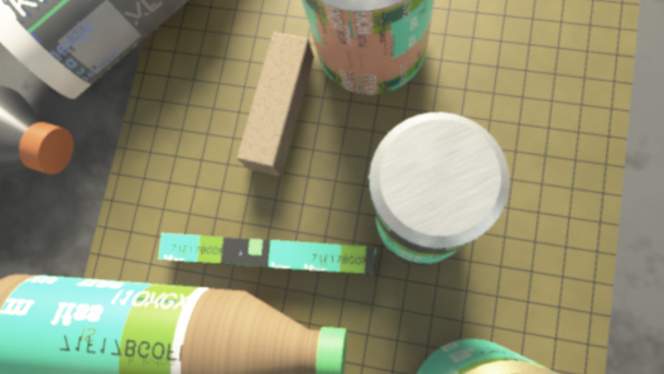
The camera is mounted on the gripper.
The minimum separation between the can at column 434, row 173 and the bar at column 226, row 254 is 0.2 inches.
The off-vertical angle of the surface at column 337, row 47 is 0 degrees.
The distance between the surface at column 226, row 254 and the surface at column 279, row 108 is 3.8 inches.
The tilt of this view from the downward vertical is 13 degrees.
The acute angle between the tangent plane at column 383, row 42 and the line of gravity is 0 degrees.
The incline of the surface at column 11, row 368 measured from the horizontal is 33 degrees.
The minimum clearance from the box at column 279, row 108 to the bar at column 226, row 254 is 1.7 inches.
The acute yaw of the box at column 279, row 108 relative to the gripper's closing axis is 76 degrees.
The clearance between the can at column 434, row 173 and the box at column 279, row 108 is 2.7 inches.
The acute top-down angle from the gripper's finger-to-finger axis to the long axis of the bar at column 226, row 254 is 4 degrees.
